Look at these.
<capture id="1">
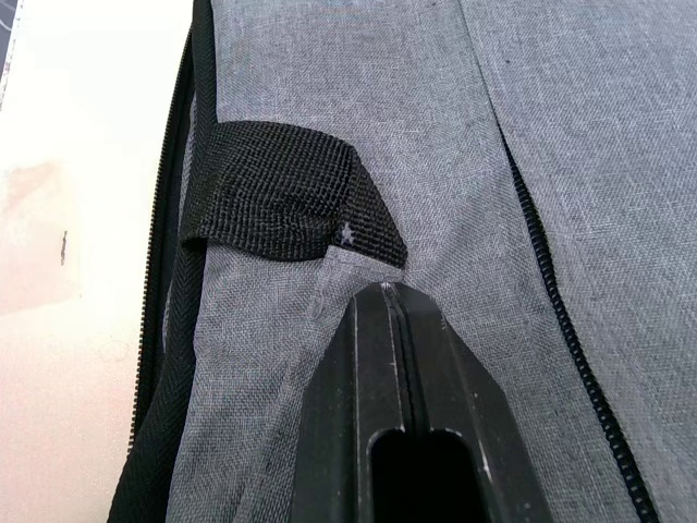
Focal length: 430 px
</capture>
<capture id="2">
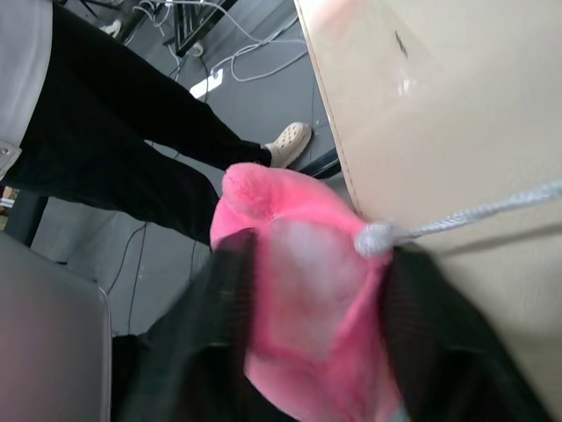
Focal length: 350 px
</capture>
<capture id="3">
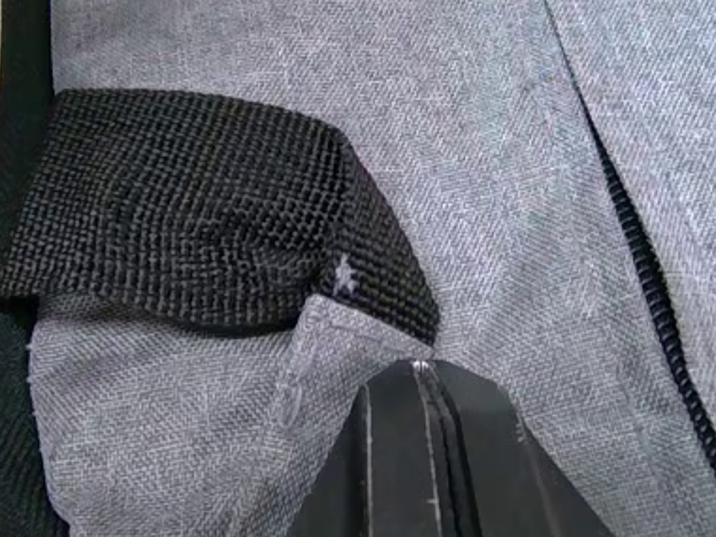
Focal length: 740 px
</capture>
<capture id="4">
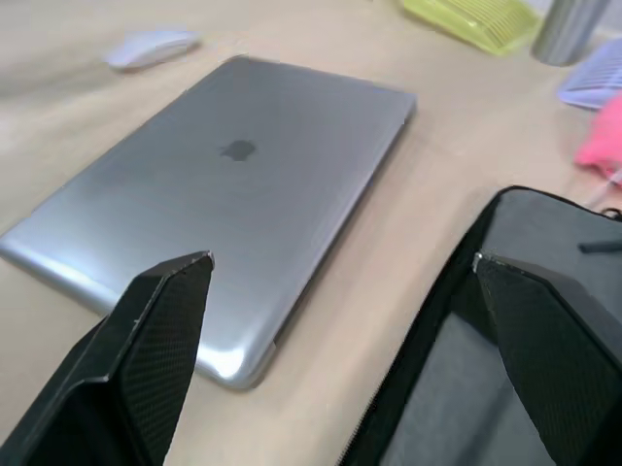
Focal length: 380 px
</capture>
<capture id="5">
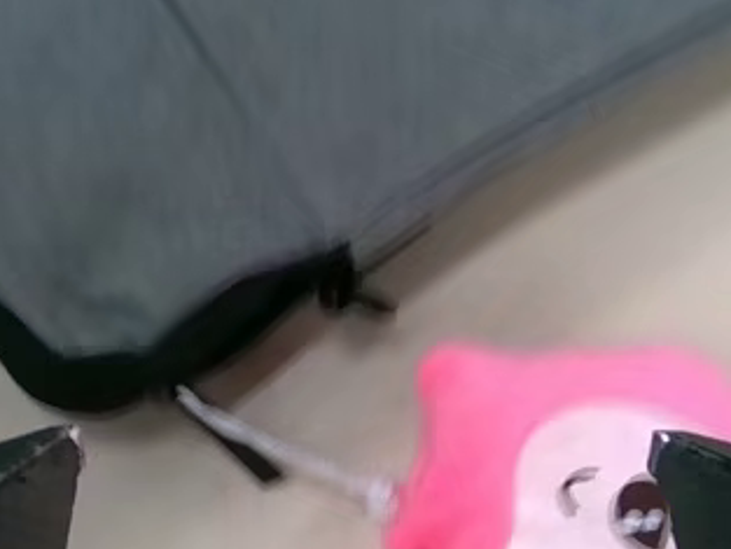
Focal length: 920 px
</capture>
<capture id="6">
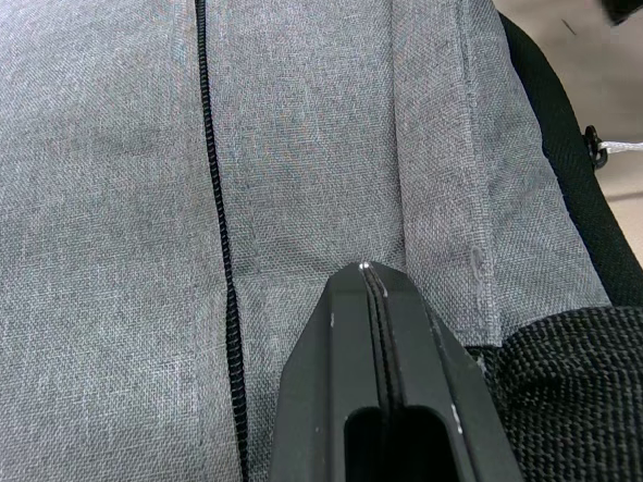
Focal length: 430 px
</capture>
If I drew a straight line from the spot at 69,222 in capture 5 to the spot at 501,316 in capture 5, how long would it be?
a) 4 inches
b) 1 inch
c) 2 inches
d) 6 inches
a)
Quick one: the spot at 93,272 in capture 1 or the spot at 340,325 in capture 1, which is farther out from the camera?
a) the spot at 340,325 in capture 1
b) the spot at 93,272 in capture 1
b)
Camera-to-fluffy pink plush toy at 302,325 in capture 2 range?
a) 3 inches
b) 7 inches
a)
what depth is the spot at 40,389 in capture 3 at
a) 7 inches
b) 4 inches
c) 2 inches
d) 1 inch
b)
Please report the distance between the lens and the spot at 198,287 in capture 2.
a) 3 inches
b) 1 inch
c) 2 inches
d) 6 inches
a)
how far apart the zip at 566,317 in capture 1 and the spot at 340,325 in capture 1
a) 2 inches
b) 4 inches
a)
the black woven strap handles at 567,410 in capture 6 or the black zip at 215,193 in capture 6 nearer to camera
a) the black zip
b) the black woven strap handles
b)
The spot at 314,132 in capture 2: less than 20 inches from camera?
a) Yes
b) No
b)
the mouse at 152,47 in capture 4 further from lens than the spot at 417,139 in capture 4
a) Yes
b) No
a)
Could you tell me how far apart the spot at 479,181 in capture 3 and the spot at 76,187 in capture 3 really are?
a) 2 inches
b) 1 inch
a)
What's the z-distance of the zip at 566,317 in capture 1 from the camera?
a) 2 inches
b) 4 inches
b)
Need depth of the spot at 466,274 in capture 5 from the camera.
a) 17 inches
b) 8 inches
b)
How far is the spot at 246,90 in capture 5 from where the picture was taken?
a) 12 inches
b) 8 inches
b)
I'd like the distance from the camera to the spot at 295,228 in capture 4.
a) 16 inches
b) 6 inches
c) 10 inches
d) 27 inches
c)
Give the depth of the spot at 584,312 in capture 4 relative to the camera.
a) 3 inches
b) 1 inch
a)
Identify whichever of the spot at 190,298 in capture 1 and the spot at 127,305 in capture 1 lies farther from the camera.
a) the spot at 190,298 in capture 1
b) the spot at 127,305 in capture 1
b)
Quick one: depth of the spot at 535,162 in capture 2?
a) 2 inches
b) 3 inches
b)
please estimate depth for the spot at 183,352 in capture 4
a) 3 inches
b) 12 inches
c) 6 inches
a)
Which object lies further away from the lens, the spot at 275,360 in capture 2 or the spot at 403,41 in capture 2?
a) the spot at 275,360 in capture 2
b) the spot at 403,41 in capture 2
b)
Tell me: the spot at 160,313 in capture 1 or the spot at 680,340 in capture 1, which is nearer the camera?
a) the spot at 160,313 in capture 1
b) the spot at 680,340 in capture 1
b)
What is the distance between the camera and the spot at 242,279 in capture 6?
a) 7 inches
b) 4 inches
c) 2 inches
b)
